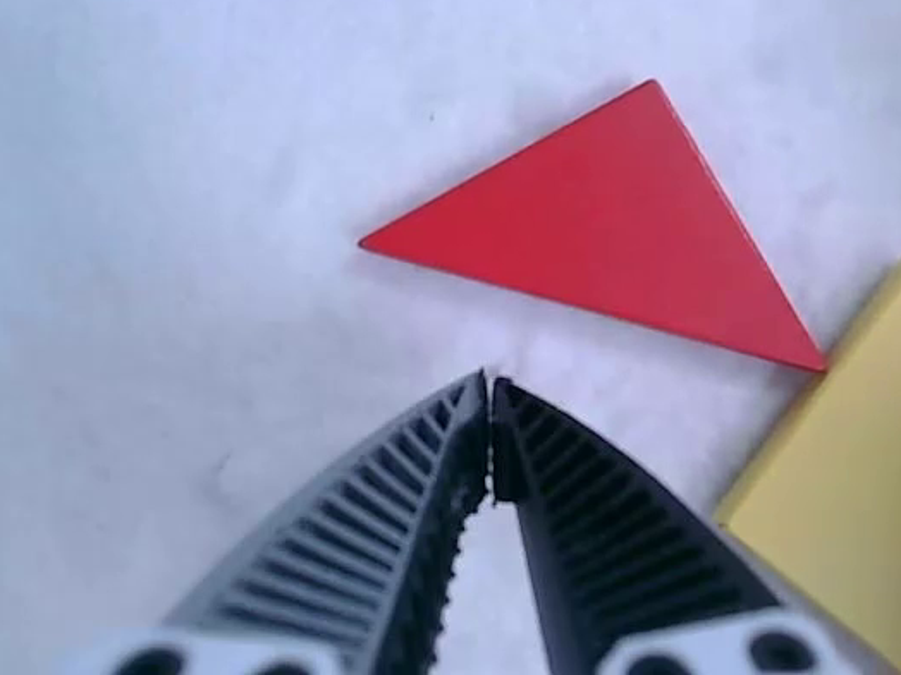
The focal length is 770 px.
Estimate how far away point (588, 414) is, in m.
0.157
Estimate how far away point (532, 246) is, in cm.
15.3
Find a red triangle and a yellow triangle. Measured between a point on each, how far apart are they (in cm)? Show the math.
Red triangle: at (611, 231), depth ≈ 15.3 cm
Yellow triangle: at (860, 488), depth ≈ 14.8 cm
Gap in the image plane ≈ 6.8 cm
Depth gap = 15.3 - 14.8 = 0.5 cm
Straight-line distance = √(gap in the image plane² + depth gap²) = √(6.8² + 0.5²) = 6.8 cm
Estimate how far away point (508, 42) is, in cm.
16.5
